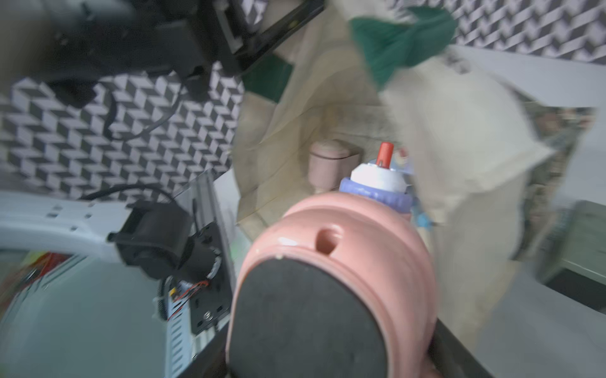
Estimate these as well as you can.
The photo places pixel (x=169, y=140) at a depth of 19.8 inches.
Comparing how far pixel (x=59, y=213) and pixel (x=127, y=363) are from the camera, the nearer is pixel (x=59, y=213).
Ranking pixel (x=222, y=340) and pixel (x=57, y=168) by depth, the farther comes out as pixel (x=57, y=168).
